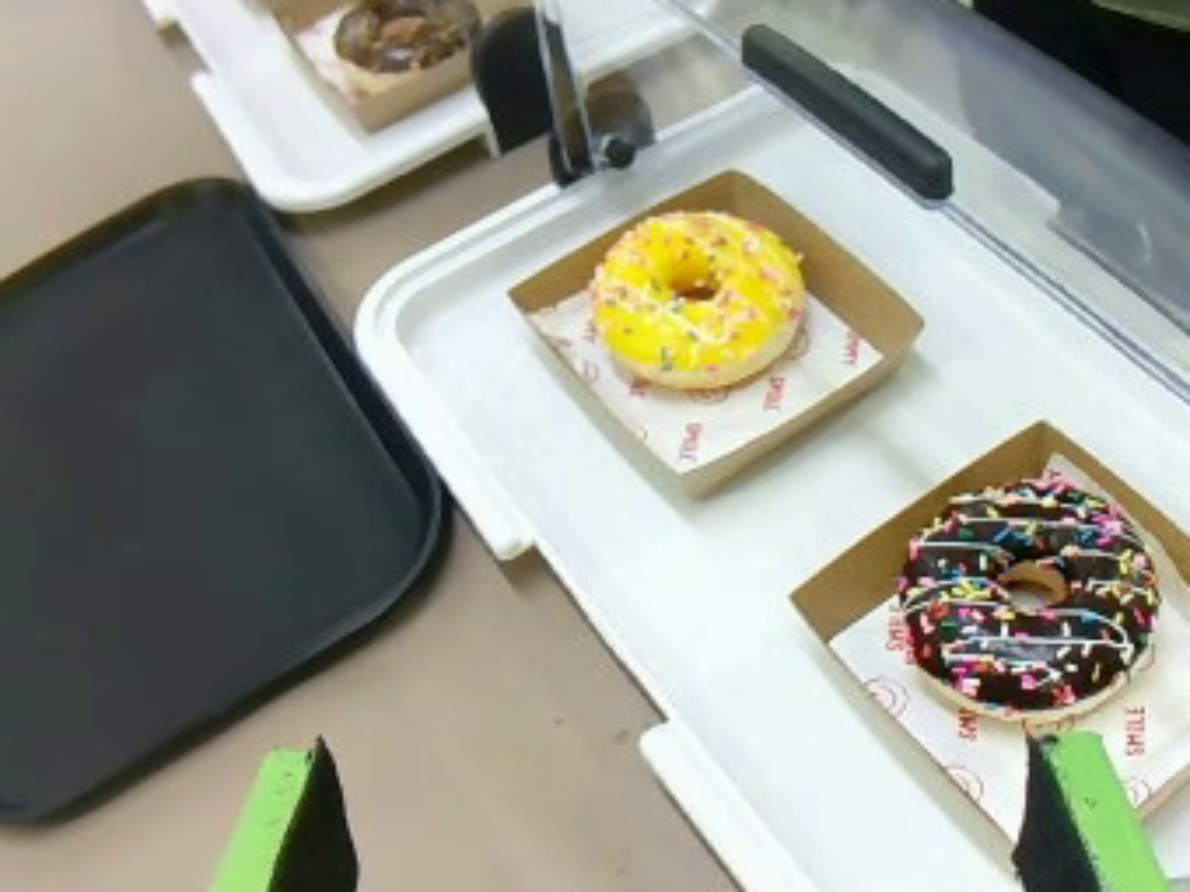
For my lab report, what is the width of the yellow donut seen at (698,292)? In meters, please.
My estimate is 0.09 meters.

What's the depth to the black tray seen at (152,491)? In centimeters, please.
About 59 centimeters from the camera.

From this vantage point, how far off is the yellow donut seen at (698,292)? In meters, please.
Somewhere near 0.58 meters.

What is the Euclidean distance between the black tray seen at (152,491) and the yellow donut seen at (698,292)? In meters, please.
~0.29 meters

